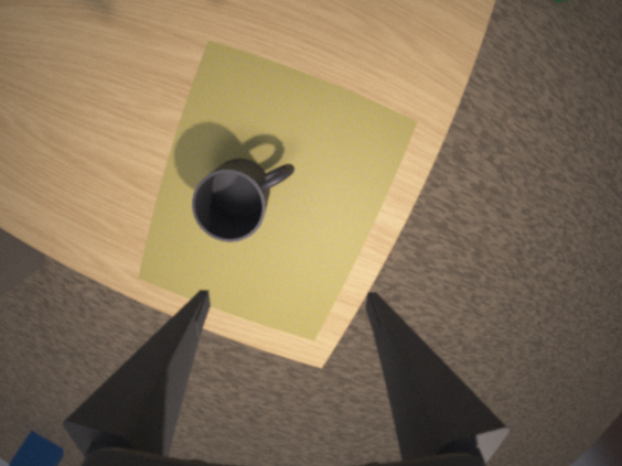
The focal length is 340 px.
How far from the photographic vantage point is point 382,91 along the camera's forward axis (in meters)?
0.38

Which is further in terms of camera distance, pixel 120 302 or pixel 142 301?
pixel 120 302

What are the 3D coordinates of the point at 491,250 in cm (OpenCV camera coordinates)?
(87.8, 9.7, 150.9)

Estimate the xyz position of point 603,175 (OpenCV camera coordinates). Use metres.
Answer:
(1.669, -0.279, 1.423)

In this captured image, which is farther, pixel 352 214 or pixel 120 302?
pixel 120 302

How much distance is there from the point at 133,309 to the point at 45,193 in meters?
1.29

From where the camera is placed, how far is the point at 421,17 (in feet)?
1.15

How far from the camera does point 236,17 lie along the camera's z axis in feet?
1.12

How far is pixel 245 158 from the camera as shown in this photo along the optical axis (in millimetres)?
399

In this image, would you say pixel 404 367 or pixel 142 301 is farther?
pixel 142 301

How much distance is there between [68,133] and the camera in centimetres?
36.9

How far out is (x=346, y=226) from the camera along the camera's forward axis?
0.44 metres

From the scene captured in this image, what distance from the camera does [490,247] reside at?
1.50 meters

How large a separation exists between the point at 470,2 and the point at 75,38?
53.2cm

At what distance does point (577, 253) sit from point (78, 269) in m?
2.21

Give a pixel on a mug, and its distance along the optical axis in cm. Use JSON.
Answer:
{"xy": [235, 198], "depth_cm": 41.2}

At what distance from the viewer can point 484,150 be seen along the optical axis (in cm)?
134.3

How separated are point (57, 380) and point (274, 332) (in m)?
2.19
